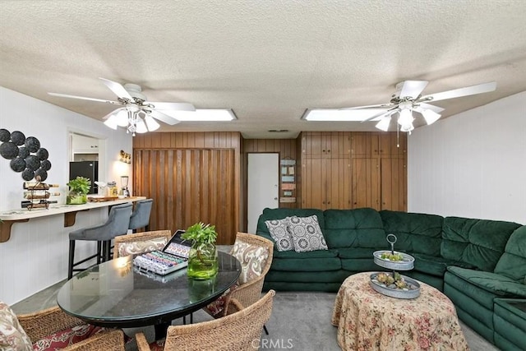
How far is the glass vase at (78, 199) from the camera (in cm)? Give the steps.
Endpoints: (66, 198), (87, 199)
Physical size ≈ 28.4 cm
Apparent size = √((87 - 66)² + (199 - 198)²) = 21 px
Focal length ≈ 230 px
Depth = focal length · physical size / apparent size = 230 · 28.4 / 21 = 311.0 cm
